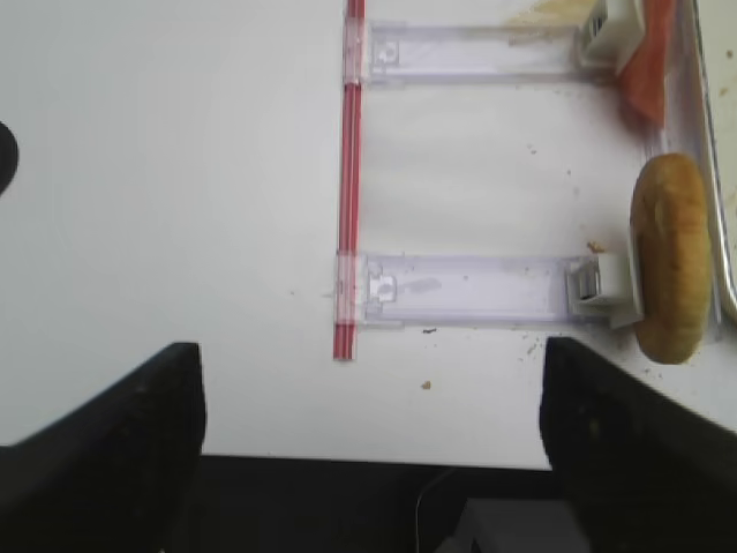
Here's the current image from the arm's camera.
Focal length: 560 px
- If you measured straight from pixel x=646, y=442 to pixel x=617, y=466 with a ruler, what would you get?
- ~11mm
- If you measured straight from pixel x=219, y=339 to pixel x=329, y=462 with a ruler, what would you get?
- ~85mm
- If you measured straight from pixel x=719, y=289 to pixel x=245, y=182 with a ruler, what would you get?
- ~253mm
